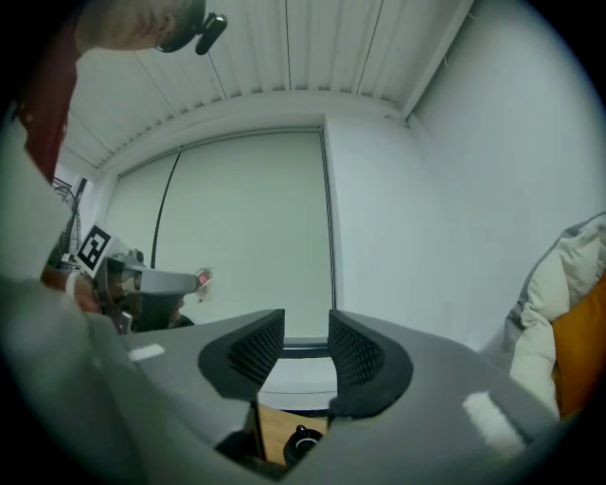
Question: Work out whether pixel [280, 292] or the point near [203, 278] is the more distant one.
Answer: pixel [280, 292]

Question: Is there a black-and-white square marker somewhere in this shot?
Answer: Yes, on the left.

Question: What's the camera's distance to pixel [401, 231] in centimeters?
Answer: 88.6cm

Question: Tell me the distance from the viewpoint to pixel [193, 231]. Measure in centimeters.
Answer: 108.9cm

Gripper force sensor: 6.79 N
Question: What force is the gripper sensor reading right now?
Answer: 6.79 N

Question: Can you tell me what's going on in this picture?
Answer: A fisheye view looks out between a gripper's grey jaws with black ridged pads in a white room, with a person partly visible on the left beside another grey device.

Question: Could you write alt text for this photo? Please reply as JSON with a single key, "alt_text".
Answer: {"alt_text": "Fisheye view from a gripper with black ridged pads in a white room, with part of a person at the left and white and orange fabric at the right."}

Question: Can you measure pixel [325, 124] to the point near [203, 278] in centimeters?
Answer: 161.1cm

